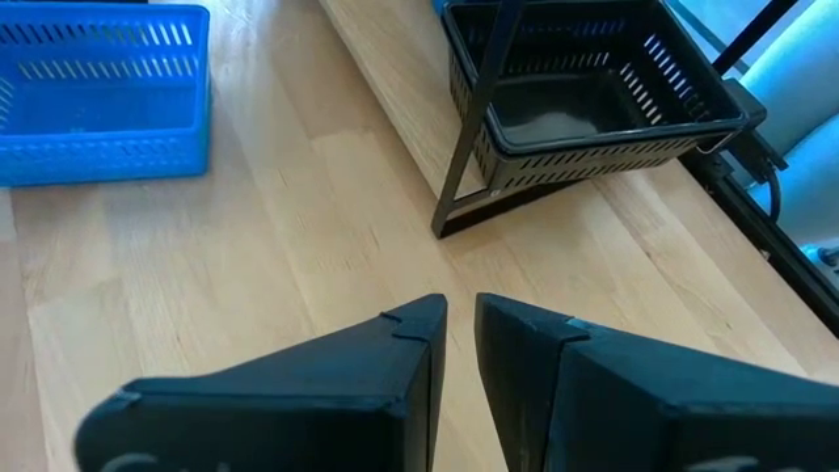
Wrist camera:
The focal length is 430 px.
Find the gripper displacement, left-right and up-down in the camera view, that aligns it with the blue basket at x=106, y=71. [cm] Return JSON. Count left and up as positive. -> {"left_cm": 25.3, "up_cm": 6.8}
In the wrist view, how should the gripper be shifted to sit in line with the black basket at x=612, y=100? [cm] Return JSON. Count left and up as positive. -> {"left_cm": -13.0, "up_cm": 4.7}
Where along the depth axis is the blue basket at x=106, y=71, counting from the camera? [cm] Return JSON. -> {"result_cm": 32.0}
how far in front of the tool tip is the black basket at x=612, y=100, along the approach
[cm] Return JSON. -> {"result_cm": 23.6}
